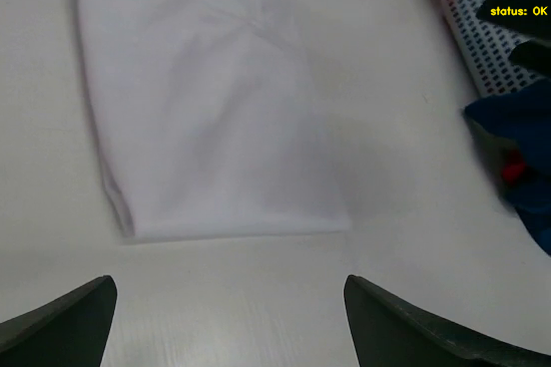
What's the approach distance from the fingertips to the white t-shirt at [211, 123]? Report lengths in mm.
198 millimeters

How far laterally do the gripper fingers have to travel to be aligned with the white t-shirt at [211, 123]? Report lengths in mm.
left: 16 millimeters

